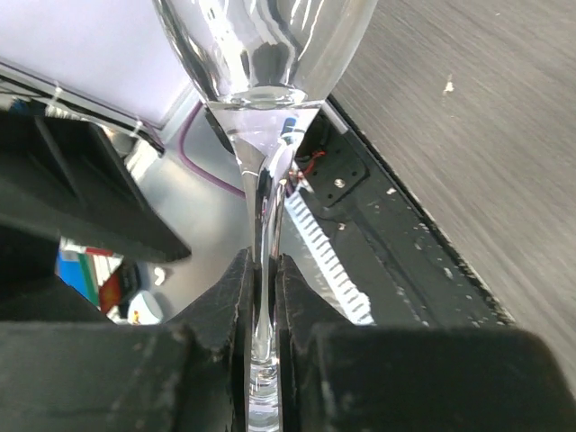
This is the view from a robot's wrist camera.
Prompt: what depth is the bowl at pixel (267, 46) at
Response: approx. 9.1 cm

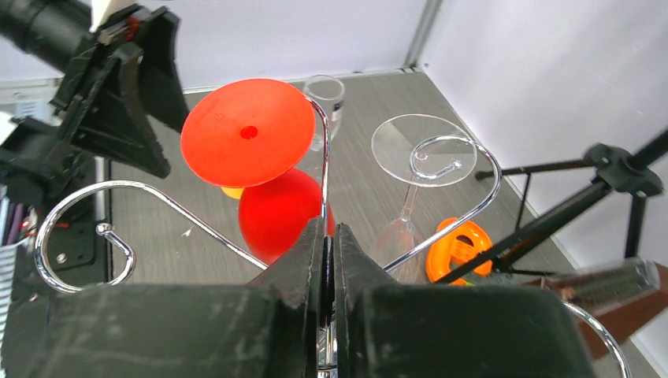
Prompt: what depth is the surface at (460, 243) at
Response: approx. 55.1 cm

